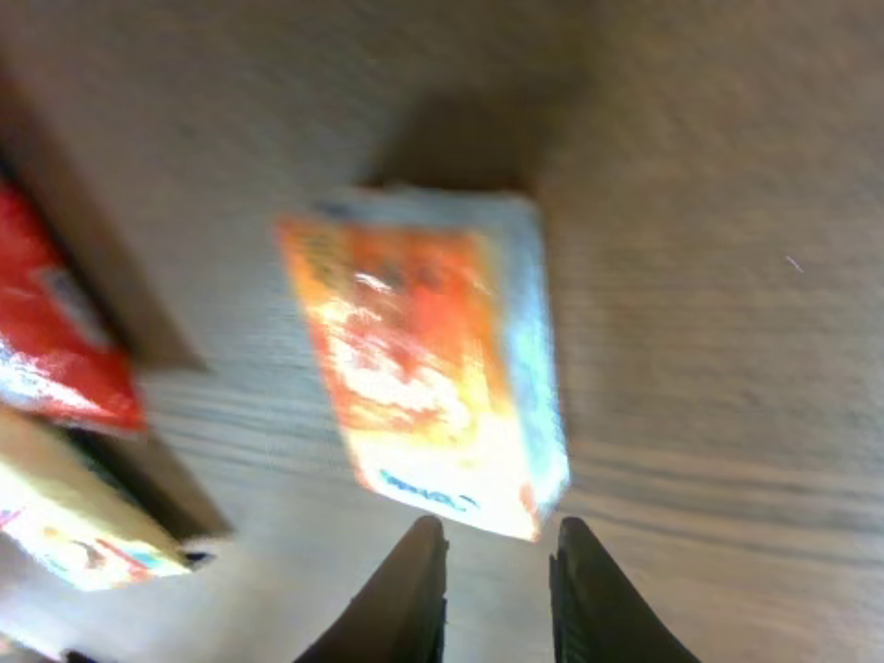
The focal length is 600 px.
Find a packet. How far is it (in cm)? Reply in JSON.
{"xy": [413, 260], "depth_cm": 10.8}
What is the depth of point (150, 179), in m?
0.172
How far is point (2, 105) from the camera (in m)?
0.185
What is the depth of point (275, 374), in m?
0.195
